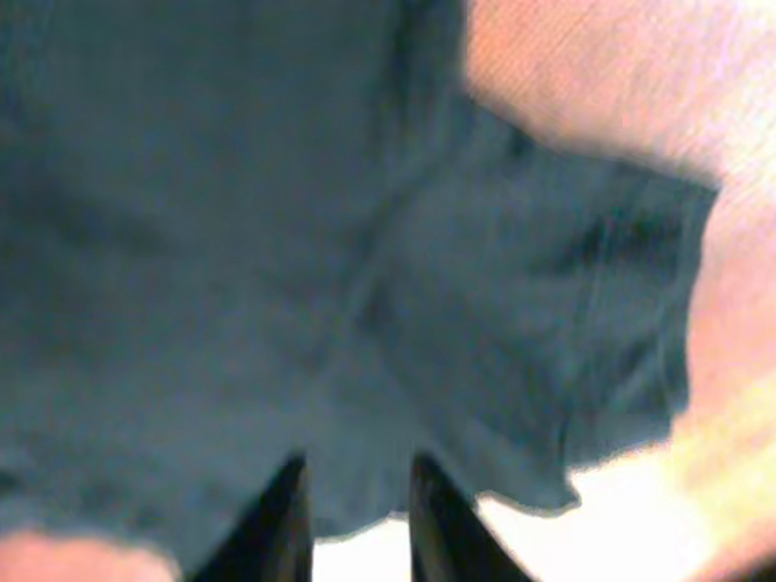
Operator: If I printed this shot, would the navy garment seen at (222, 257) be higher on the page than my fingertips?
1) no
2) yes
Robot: 2) yes
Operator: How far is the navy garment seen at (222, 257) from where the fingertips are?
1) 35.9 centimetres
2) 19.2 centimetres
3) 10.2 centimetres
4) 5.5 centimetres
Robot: 3) 10.2 centimetres
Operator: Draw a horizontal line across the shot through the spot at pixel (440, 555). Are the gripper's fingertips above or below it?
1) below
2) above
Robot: 2) above
